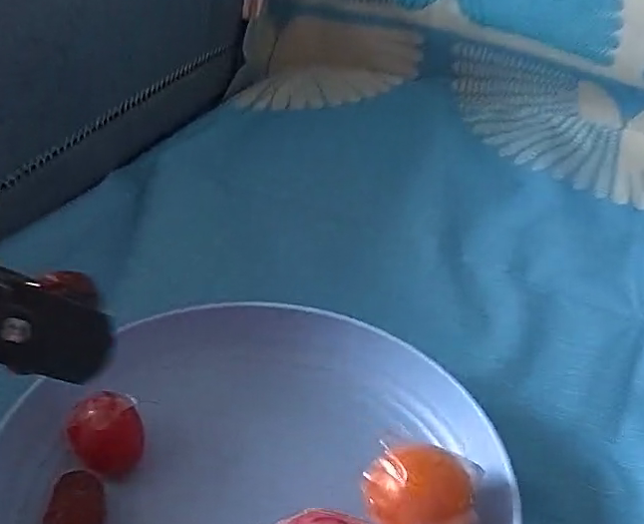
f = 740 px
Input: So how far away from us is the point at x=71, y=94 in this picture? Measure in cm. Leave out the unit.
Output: 44.0
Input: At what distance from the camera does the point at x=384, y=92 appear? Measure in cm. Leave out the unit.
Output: 57.3
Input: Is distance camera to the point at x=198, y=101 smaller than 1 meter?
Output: yep
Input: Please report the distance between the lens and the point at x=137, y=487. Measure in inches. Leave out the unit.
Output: 10.7
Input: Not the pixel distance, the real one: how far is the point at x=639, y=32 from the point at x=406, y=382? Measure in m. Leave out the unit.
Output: 0.366
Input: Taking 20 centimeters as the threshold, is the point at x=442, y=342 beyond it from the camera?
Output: yep
